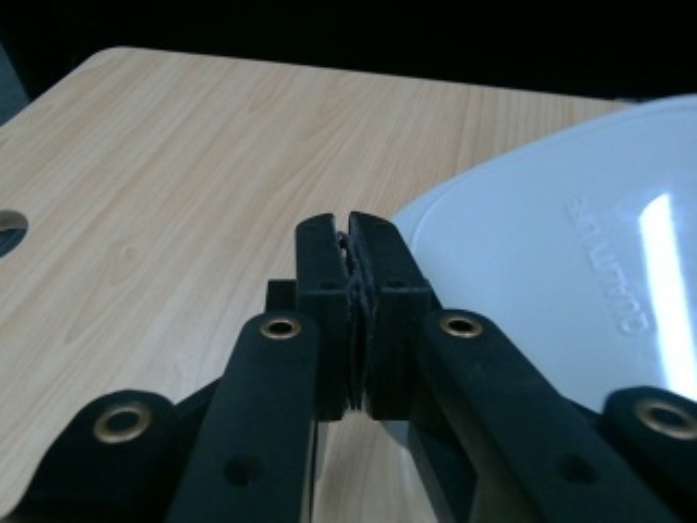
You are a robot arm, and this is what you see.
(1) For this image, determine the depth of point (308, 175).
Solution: 12.2 in or so.
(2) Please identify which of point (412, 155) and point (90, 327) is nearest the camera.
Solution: Point (90, 327) sits closer.
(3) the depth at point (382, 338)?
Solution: It's about 3.3 in away.
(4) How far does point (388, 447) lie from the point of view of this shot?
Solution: Roughly 7.8 in.
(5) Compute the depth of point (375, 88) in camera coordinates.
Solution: I'd say 14.9 in.
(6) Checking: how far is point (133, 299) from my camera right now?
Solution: About 9.7 in.
